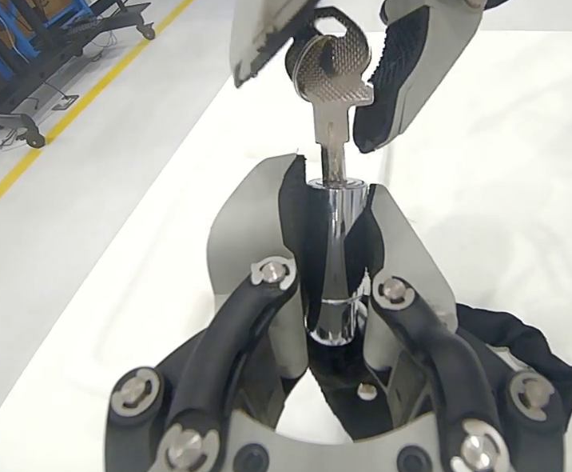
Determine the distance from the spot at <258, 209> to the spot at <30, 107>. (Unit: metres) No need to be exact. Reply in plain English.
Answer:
The estimated distance from the spot at <30, 107> to the spot at <258, 209> is 2.5 metres.
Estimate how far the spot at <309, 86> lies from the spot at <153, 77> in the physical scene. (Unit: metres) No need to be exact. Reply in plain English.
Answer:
The vector from the spot at <153, 77> to the spot at <309, 86> has a length of 2.1 metres.
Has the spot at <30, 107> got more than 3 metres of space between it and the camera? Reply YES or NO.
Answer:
NO
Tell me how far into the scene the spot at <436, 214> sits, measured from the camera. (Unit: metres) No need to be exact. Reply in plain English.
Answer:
Seen from the camera, the spot at <436, 214> lies at a depth of 0.3 metres.
